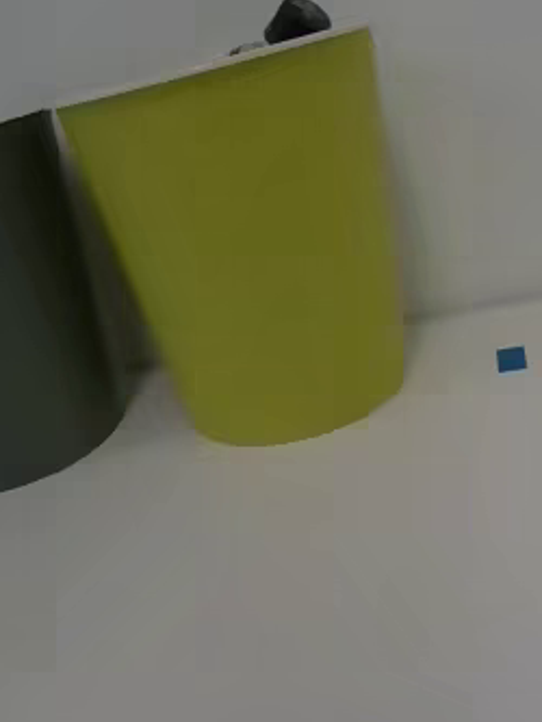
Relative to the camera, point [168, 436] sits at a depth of 597 mm.
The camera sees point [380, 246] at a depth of 533 mm.
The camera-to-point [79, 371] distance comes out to 591 mm.
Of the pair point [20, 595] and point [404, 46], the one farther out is point [404, 46].
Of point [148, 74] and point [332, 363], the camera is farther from point [148, 74].
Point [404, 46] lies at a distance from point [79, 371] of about 323 mm.
